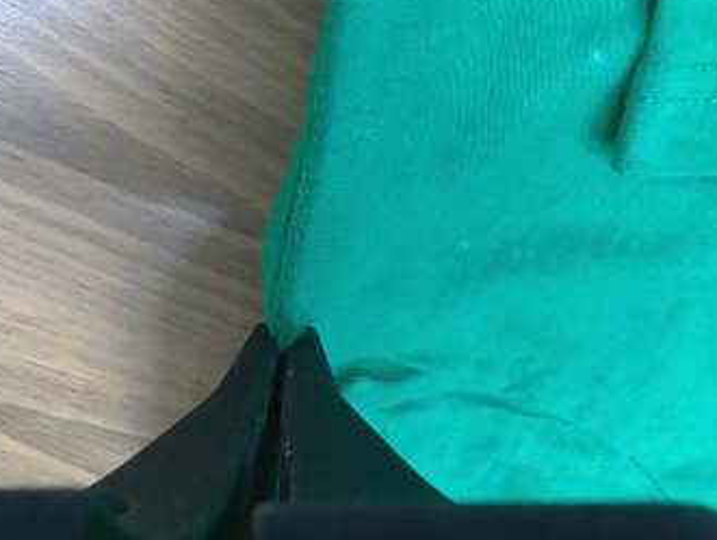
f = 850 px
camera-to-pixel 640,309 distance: 203 mm
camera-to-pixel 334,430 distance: 95 mm
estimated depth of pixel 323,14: 153 mm
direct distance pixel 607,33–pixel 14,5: 109 mm
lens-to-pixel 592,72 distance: 167 mm
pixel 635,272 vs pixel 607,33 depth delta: 32 mm
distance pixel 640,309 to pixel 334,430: 128 mm
